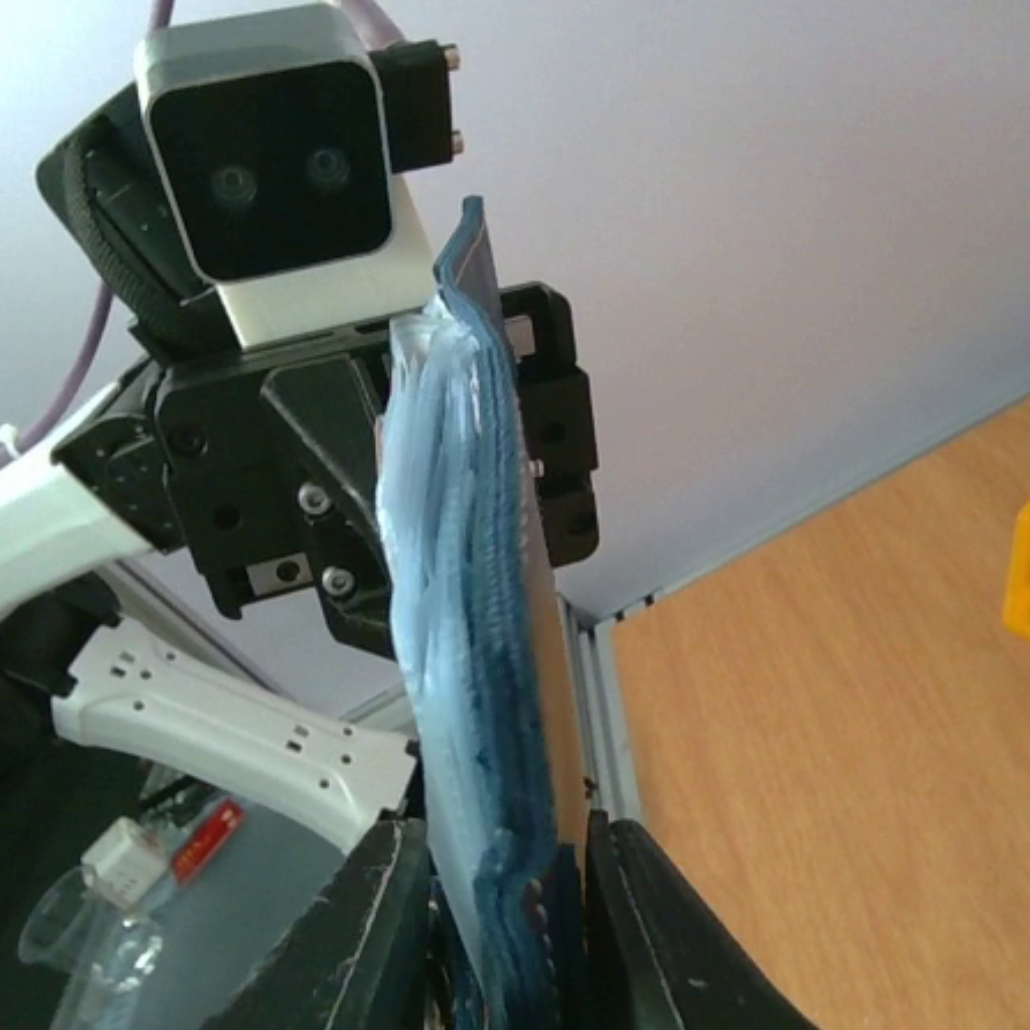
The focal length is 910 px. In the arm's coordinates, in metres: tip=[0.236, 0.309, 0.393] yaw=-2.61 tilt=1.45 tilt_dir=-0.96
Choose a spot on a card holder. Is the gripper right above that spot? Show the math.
Card holder: pixel (473, 623)
Going straight down, the gripper lands at: (506, 867)
Error right in the picture ≈ 0.016 m (measured parallel to the ground, though from here the point appears left of the landing spot)
Error up in the picture ≈ -0.002 m
Picture right, in the arm's axes = (cos(yaw), sin(yaw)) = (cos(-2.61), sin(-2.61)) = (-0.862, -0.507)
Picture up, in the arm's axes = (-sin(yaw), cos(yaw)) = (0.507, -0.862)
Move = error right · picture right + error up · picture up = 0.016 · (-0.862, -0.507) + (-0.002) · (0.507, -0.862) = (-0.015, -0.006) m
Goal = tip + move = (0.236, 0.309) + (-0.015, -0.006) = (0.221, 0.303) m
Length of the move = √((-0.015)² + (-0.006)²) = 0.016 m
Lined up (within 0.02 m)? 0.016 < 0.02, so yes
